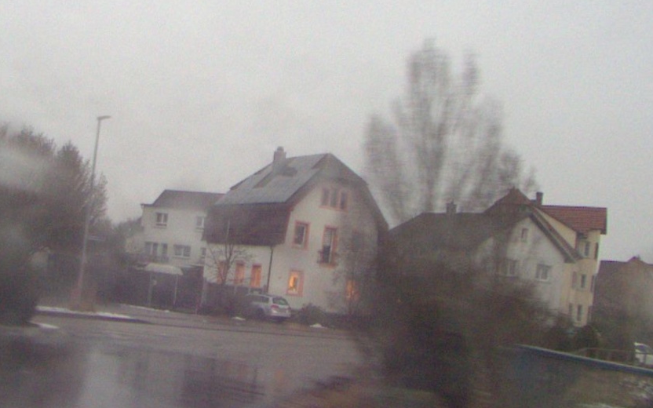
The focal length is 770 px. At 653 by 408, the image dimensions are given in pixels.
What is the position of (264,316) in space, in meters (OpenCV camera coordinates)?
(-3.47, 6.05, 43.06)

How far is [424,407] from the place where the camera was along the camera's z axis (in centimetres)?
860

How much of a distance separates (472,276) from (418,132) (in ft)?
9.04

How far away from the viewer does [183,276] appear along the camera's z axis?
50740mm

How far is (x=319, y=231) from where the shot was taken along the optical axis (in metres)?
50.4

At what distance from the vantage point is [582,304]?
7796 centimetres

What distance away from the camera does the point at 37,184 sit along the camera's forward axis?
123ft

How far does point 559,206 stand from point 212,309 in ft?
159

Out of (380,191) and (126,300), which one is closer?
(380,191)

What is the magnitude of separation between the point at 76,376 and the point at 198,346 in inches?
331

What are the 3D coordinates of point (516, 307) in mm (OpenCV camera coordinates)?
(3692, 1995, 16040)

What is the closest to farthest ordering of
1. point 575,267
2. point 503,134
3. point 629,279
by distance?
point 503,134 < point 575,267 < point 629,279

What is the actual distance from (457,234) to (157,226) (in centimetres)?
5967

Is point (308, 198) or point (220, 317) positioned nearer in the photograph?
point (220, 317)

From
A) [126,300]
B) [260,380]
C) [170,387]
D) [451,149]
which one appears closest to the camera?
[451,149]

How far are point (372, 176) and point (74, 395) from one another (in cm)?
1647

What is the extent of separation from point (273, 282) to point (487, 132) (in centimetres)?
3510

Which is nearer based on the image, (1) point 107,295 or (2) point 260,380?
(1) point 107,295

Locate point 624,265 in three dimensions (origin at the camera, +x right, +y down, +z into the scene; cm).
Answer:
(2995, 627, 8495)

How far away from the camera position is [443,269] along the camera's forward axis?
14.1 metres

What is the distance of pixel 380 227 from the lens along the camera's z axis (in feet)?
42.7

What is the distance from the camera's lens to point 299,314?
49.4m

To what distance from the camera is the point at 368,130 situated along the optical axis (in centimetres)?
1445
